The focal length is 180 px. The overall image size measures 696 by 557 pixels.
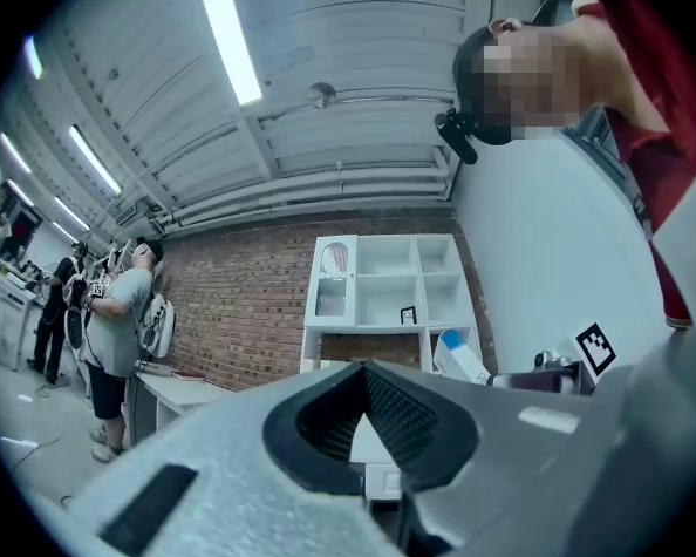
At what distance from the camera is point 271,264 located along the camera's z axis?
1.532m

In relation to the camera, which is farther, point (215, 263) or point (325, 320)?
point (215, 263)

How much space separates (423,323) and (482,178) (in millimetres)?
1157

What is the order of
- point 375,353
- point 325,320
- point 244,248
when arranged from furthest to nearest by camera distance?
point 244,248, point 375,353, point 325,320

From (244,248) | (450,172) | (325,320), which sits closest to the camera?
(325,320)

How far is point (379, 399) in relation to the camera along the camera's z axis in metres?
0.087

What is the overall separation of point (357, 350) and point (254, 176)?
1.995 meters

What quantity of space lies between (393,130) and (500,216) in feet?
3.583

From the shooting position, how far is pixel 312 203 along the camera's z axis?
5.448ft

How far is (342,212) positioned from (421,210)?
74.6 cm

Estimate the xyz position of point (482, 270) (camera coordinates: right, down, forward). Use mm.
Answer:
(990, -62, 1115)

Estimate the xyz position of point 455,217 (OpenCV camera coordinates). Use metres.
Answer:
(0.986, -0.568, 1.433)

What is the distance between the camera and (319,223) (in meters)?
1.639

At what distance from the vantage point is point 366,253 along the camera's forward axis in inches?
50.14

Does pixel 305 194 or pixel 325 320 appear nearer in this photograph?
pixel 325 320

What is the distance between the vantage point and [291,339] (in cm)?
121.9

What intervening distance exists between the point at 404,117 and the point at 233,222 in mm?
2099

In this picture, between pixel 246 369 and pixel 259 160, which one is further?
pixel 259 160

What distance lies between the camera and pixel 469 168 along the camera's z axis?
115.7 cm

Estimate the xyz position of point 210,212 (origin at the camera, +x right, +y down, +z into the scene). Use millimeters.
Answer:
(-1634, -776, 1744)

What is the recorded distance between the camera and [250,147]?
4.154 ft

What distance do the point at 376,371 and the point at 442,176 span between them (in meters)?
1.704

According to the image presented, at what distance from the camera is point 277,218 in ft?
5.863
